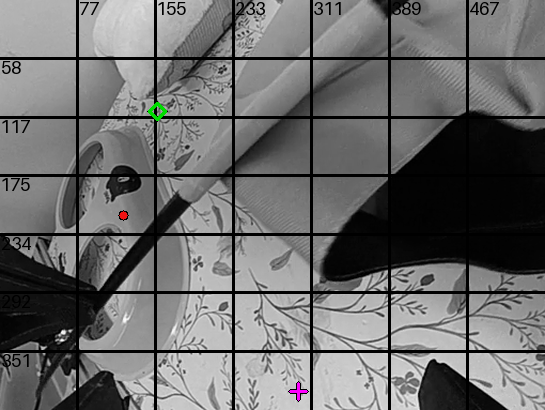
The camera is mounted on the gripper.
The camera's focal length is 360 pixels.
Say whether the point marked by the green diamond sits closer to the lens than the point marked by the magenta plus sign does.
No
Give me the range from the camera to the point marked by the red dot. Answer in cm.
35.9 cm
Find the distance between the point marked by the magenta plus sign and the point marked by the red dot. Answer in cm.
24.5 cm
